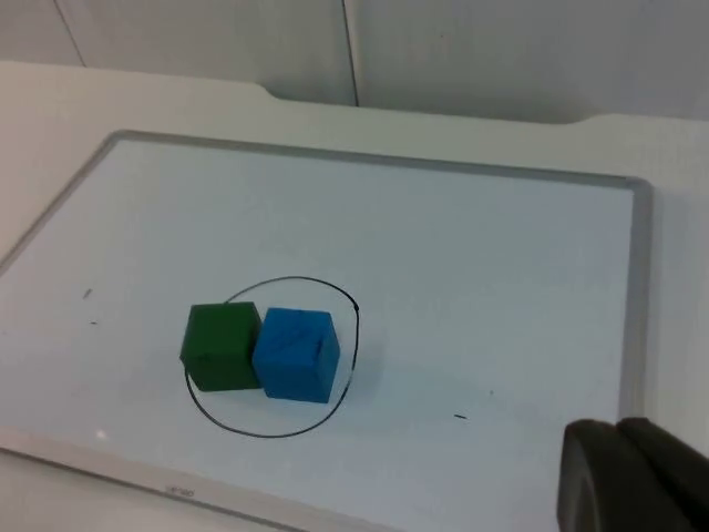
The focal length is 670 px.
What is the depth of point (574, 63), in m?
0.70
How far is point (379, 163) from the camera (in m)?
0.70
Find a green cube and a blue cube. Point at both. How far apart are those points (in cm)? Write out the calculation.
Green cube: pixel (223, 329), depth ≈ 50.3 cm
Blue cube: pixel (296, 351), depth ≈ 47.8 cm
Offset in the image plane ≈ 5.8 cm
Depth offset = 50.3 − 47.8 = 2.5 cm
Total distance = √(offset in the image plane² + depth offset²) = √(5.8² + 2.5²) = 6.3 cm
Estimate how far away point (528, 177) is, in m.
0.65
